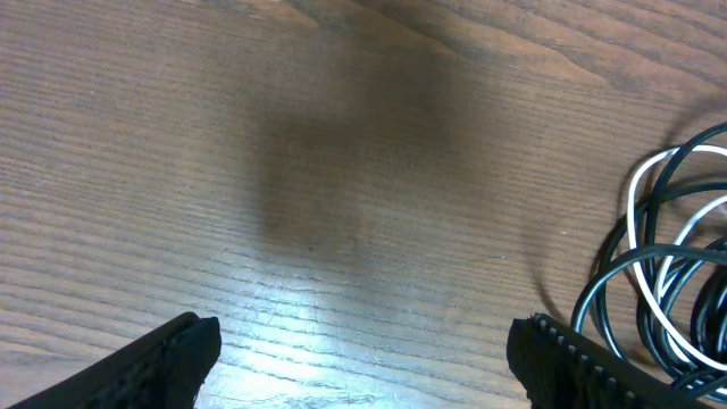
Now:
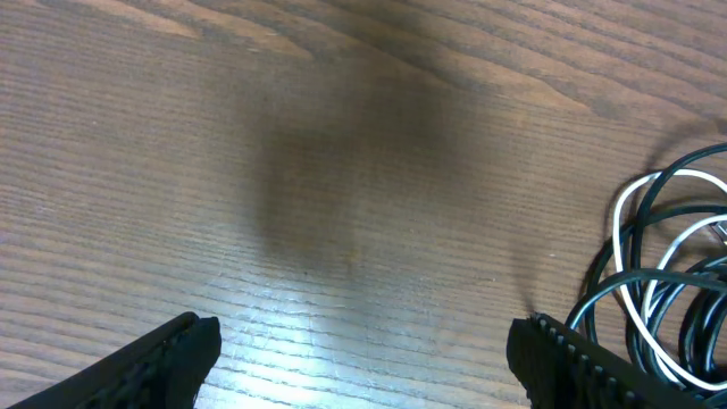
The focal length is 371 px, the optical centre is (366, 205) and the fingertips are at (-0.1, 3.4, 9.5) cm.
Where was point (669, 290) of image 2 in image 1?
[684, 269]
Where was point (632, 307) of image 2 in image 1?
[645, 285]
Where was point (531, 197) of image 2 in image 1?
[543, 173]
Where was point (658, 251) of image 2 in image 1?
[673, 230]
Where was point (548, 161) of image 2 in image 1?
[561, 136]
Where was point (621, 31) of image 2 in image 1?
out of view
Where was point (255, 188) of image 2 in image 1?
[258, 161]
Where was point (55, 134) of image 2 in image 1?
[51, 104]
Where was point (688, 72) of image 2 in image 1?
[712, 42]
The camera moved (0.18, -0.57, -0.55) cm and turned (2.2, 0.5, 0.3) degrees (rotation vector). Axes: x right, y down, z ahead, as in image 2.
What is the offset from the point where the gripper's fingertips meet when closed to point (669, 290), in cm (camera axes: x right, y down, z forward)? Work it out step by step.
Match in image 1: (684, 269)
Lens distortion: small
Corrected for the turn = (684, 269) rotated by (-2.2, -0.5, -0.3) degrees = (681, 282)
Shift in x = 681 − 669 = 12 px
Pixels from centre = 681 − 366 = 315 px
Depth = (focal length × move right − pixels from centre × move ahead) / shift = (371 × 0.18 − 315 × (-0.55)) / 12 = (66.78 − (-173.25)) / 12 = 240.03 / 12 = 20.0 cm
Right of the camera ≈ 16.6 cm
Down from the camera ≈ 4.7 cm
Offset = (right, down, depth) − fingertips = (16.6, 4.7, 20.0) − (-0.1, 3.4, 9.5) = (16.7, 1.3, 10.5) cm
If I closed now, would that point be between the fingertips? no
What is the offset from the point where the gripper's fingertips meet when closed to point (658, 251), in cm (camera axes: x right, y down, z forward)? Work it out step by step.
Match in image 1: (673, 230)
Lens distortion: small
Corrected for the turn = (673, 230) rotated by (-2.2, -0.5, -0.3) degrees = (669, 243)
Shift in x = 669 − 658 = 11 px
Pixels from centre = 669 − 366 = 303 px
Depth = (focal length × move right − pixels from centre × move ahead) / shift = (371 × 0.18 − 303 × (-0.55)) / 11 = (66.78 − (-166.65)) / 11 = 233.43 / 11 = 21.2 cm
Right of the camera ≈ 17.0 cm
Down from the camera ≈ 2.7 cm
Offset = (right, down, depth) − fingertips = (17.0, 2.7, 21.2) − (-0.1, 3.4, 9.5) = (17.1, -0.7, 11.7) cm
If I closed now, would that point be between the fingertips? no
